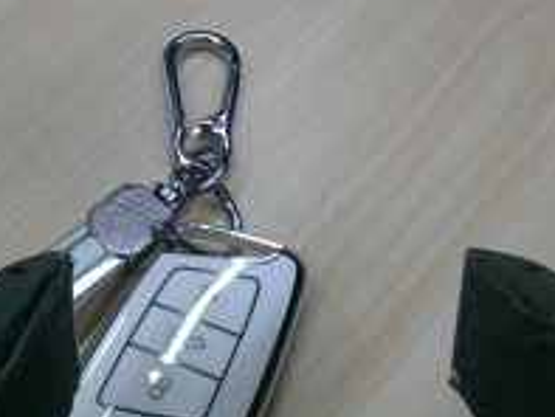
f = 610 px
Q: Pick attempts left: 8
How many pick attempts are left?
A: 8 attempts
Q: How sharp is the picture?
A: Slightly soft and low resolution
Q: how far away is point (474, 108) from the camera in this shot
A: 181 millimeters
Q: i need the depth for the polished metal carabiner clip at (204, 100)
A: 173 millimeters
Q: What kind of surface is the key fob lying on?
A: A light wood-grain surface
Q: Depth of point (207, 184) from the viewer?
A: 157 millimeters
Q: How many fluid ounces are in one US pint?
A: 16 fluid ounces
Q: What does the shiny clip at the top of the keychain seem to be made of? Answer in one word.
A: Metal
